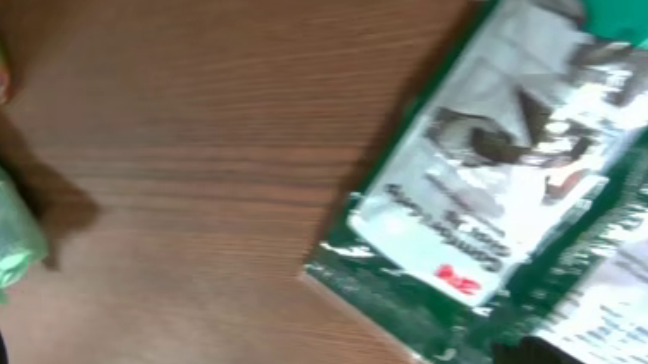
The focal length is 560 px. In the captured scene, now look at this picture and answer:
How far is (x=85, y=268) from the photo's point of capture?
33.3 centimetres

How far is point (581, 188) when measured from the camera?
0.666 ft

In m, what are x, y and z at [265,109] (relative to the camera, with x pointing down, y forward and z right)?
(-0.032, 0.244, -0.026)

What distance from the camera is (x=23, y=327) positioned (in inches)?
15.18

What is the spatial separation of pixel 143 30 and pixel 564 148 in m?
0.182

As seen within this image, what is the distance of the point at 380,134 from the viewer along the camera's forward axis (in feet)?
0.757

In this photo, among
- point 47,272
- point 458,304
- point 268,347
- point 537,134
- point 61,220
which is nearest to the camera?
point 537,134

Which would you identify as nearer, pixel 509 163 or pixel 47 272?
pixel 509 163

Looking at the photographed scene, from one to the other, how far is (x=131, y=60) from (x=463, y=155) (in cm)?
15.8

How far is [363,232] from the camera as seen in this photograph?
0.249 metres

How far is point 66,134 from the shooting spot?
0.294 m

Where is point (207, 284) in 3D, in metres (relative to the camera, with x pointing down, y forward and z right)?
(0.055, 0.299, -0.064)

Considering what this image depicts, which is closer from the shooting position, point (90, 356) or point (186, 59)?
point (186, 59)

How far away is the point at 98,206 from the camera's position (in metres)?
0.306

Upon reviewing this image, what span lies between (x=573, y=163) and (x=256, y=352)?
18.8cm

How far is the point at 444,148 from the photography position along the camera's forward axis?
0.719 ft

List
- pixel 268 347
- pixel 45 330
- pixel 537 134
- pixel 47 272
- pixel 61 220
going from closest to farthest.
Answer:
pixel 537 134, pixel 268 347, pixel 61 220, pixel 47 272, pixel 45 330

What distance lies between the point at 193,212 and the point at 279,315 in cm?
6.9

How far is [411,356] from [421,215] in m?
0.076

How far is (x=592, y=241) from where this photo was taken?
8.31 inches

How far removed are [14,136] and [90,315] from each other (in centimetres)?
12.5

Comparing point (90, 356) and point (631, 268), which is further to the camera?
point (90, 356)

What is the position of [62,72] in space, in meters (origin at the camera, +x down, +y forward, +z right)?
(-0.058, 0.278, -0.139)
